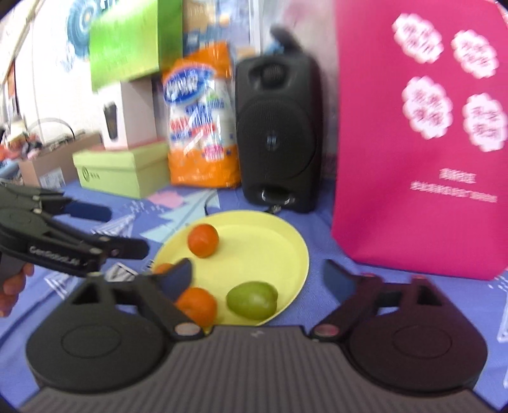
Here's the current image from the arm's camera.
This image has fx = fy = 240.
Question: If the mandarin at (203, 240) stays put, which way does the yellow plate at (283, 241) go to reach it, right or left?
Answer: left

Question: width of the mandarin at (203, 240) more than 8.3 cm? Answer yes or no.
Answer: No

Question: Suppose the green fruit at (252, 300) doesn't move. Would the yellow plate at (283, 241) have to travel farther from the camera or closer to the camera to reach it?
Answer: closer

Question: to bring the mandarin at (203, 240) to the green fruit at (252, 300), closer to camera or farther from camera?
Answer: closer

